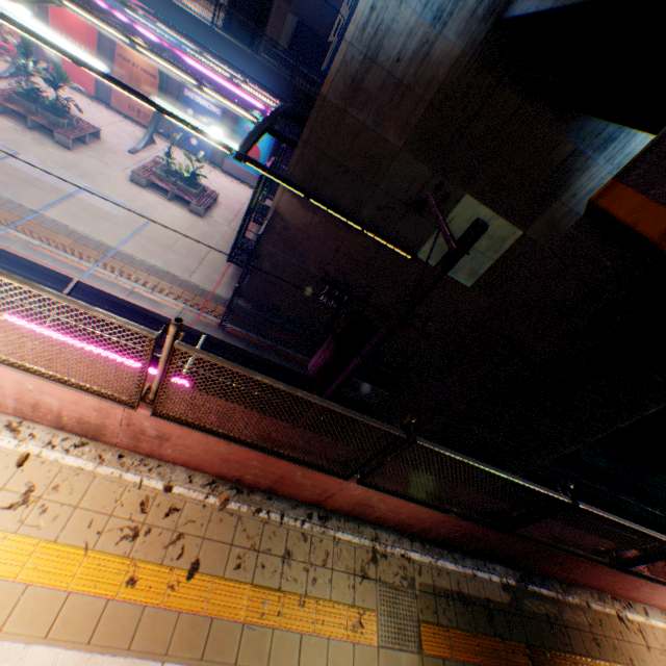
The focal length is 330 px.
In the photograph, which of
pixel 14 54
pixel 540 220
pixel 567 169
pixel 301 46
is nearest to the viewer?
pixel 567 169

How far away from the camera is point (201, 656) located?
327cm

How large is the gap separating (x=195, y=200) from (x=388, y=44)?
12.9m

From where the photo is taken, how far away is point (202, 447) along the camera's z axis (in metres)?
3.94

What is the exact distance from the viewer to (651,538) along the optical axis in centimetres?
518

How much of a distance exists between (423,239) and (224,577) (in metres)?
13.0

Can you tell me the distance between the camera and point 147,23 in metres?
13.8

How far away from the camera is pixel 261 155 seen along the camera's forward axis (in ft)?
75.2

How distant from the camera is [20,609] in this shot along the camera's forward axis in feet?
9.56

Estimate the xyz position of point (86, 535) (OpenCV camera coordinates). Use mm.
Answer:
(-2539, 2088, 3436)

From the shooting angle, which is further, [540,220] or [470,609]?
[540,220]

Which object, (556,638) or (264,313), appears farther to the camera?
(264,313)

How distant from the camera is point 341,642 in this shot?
3.92 m

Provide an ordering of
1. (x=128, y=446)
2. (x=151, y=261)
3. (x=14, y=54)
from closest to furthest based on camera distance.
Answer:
(x=128, y=446) → (x=151, y=261) → (x=14, y=54)

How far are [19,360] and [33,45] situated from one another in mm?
26996

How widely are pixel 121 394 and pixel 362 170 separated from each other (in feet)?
37.4

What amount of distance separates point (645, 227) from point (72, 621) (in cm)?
707

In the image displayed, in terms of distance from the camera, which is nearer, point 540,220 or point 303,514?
point 303,514

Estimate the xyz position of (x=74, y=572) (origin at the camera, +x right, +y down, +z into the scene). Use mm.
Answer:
(-2492, 2311, 3209)

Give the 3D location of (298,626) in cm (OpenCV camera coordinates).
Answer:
(-40, 335, 380)

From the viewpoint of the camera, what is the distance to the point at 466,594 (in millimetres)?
5105

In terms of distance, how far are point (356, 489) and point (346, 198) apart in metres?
11.2

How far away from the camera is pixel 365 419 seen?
3283mm
